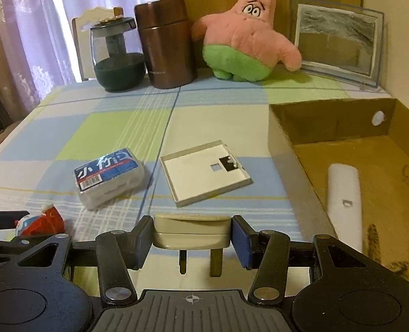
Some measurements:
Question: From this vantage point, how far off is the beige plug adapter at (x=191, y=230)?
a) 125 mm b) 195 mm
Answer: a) 125 mm

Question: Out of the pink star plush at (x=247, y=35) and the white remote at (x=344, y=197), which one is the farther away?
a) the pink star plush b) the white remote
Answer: a) the pink star plush

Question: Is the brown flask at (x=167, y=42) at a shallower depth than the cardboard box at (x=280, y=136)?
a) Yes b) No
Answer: b) No

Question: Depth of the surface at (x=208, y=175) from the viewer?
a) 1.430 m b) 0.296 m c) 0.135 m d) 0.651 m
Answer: b) 0.296 m

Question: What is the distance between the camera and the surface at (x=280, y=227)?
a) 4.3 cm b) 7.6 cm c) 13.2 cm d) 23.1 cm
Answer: d) 23.1 cm

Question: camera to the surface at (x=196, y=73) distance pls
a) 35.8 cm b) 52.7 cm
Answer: b) 52.7 cm

